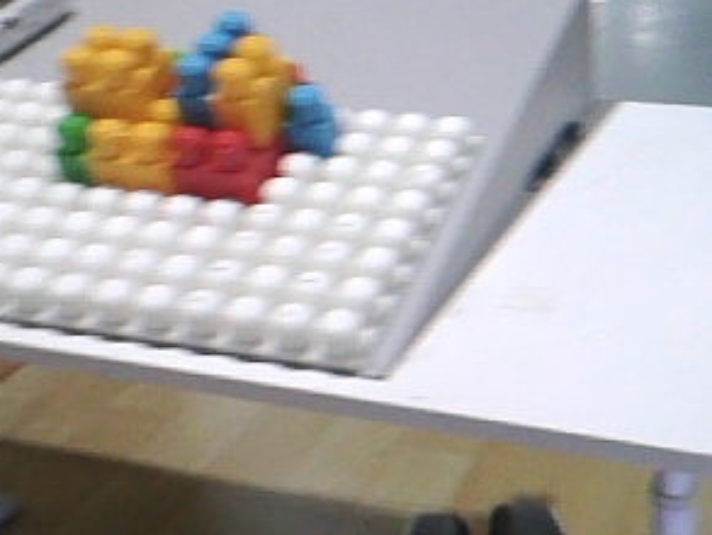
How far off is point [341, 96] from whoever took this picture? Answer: It's about 0.935 meters away.
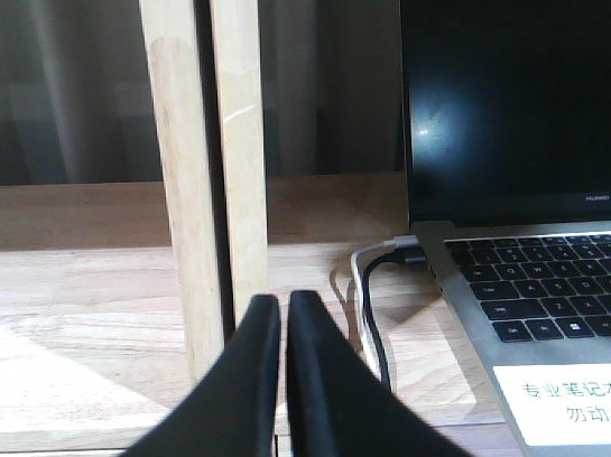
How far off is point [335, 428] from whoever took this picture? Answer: It's about 0.071 meters away.
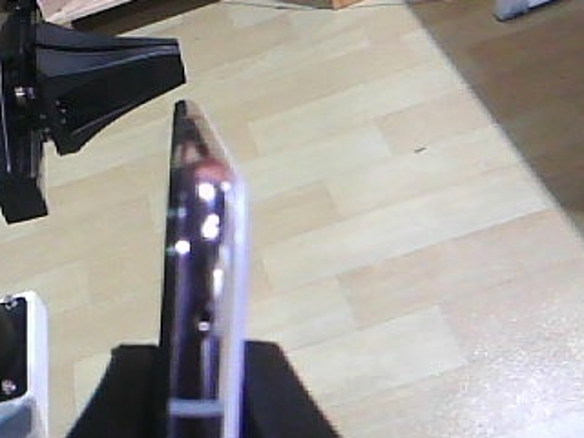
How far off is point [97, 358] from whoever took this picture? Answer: It's about 1.567 meters away.
